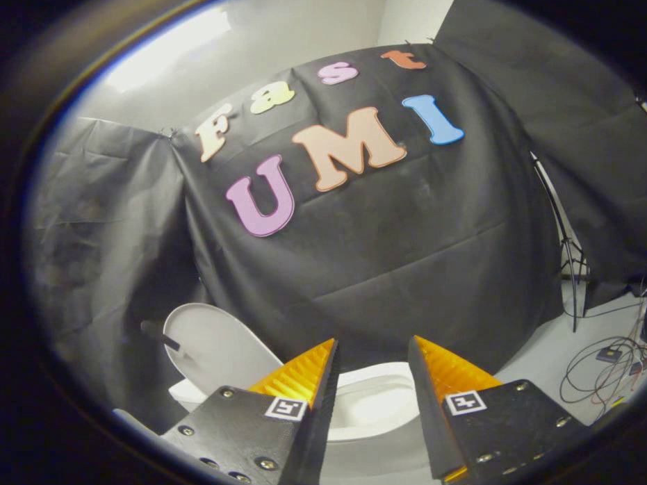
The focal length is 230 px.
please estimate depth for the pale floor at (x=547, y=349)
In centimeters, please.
About 53.1 cm from the camera.

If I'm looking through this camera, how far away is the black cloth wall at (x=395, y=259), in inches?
28.7 in from the camera.

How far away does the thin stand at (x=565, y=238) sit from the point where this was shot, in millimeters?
About 592 mm from the camera.

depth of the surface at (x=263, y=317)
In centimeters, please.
The surface at (x=263, y=317) sits about 87.6 cm away.

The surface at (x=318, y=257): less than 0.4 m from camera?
No.

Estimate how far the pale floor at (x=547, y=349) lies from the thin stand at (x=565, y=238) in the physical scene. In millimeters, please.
I'd say 628 mm.

